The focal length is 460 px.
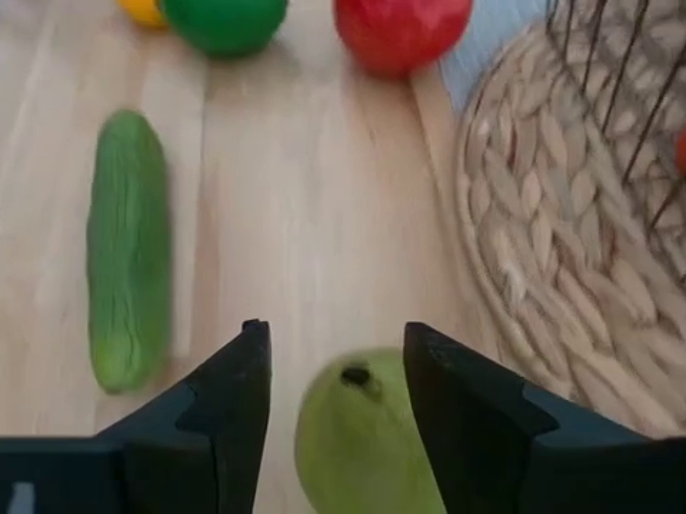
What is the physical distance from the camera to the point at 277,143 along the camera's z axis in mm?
287

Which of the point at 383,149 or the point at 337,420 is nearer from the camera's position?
the point at 337,420

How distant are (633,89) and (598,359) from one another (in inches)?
6.49

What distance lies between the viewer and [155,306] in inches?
8.60

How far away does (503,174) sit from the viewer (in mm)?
254

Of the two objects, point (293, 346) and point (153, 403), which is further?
point (293, 346)

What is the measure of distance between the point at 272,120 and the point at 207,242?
0.094 metres

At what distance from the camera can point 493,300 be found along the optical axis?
22.6cm

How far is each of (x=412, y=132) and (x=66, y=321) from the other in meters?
0.227

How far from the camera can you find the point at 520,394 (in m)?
0.072

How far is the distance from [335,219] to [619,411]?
0.515ft

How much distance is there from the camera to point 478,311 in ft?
0.759

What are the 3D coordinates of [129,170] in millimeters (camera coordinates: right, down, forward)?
(-116, -47, 240)

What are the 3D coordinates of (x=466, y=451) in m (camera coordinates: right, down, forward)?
(0.020, 0.032, 0.078)

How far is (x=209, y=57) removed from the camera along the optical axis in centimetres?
32.8

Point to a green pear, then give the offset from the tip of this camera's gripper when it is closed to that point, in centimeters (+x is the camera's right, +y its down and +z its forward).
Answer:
(362, 427), offset (0.5, 2.7, 1.8)

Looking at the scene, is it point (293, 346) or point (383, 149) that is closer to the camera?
point (293, 346)

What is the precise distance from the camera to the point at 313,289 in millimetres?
241
